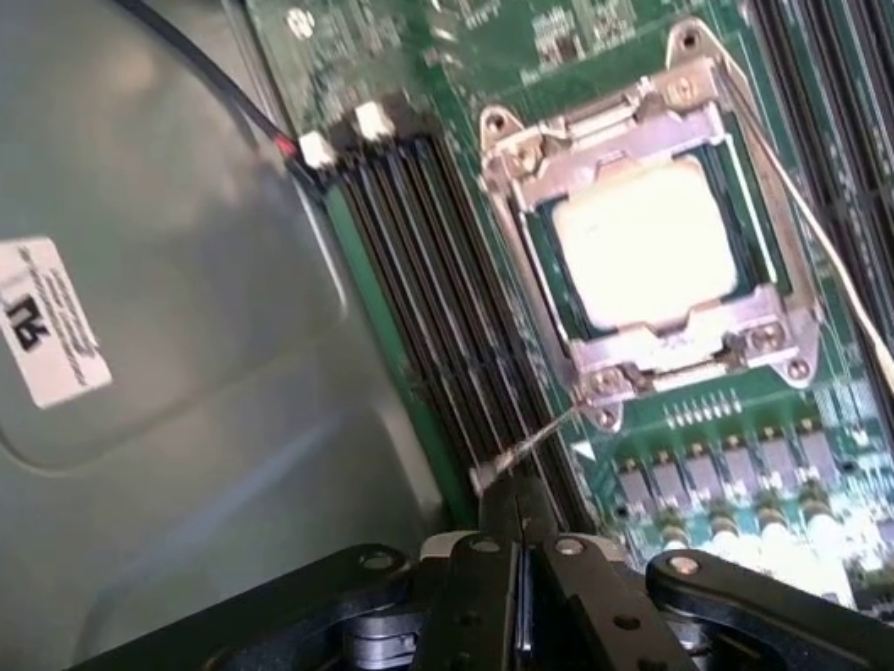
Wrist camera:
Need depth of the white label seen at column 41, row 318 from the camera.
A. 5 in
B. 7 in
C. 9 in
A.
Estimate depth: the motherboard seen at column 656, row 161.
A. 2 in
B. 7 in
C. 4 in
B.
